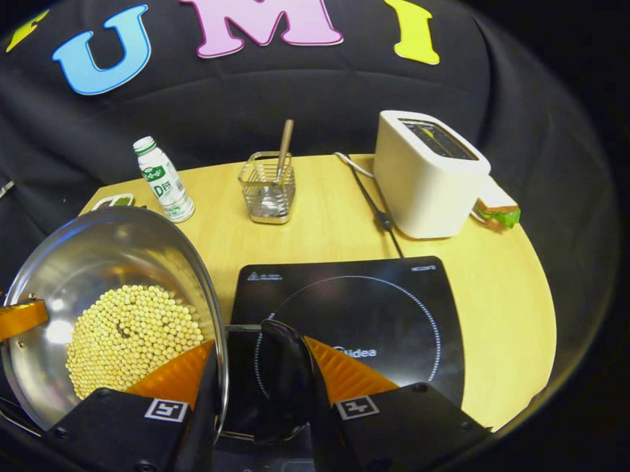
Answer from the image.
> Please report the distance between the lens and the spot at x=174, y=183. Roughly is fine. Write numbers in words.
Thirty-eight centimetres.
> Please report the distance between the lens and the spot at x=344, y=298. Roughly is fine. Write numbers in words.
Twenty-seven centimetres.
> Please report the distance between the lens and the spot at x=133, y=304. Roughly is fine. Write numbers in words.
Seventeen centimetres.
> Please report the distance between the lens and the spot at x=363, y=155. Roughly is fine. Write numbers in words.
Fifty-eight centimetres.
